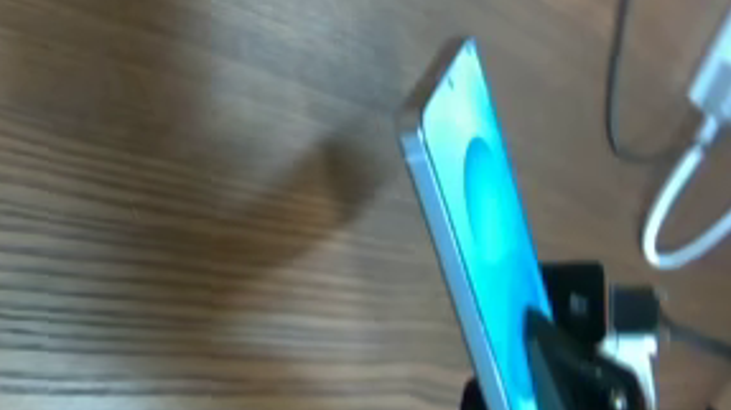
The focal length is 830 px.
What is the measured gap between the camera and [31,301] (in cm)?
31.3

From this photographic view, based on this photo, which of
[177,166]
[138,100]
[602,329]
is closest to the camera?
[138,100]

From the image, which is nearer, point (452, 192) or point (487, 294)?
point (452, 192)

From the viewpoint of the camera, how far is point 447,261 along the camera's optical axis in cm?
25.0

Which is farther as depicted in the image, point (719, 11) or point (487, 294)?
point (719, 11)

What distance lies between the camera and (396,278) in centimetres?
46.7

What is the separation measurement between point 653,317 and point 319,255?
151 mm

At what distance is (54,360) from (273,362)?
0.13 metres

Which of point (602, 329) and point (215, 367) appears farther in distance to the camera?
point (215, 367)

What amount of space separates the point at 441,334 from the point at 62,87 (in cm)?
31.7

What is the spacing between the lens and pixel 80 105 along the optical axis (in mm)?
288

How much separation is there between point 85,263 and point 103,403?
81mm

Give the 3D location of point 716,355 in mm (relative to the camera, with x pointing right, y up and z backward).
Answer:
(335, -146, -880)

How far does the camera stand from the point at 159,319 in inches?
14.34

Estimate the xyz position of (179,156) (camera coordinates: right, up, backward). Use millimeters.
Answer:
(-76, 20, -329)

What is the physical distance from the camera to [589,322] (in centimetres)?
38.3

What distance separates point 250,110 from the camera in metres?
0.34

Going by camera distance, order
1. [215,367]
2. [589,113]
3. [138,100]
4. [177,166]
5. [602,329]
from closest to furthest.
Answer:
[138,100]
[177,166]
[602,329]
[215,367]
[589,113]

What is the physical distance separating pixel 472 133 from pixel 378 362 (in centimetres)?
25.8

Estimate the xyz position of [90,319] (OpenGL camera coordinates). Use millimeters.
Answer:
(-117, -49, -338)

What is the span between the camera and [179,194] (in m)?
0.34

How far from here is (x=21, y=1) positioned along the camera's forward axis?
255mm
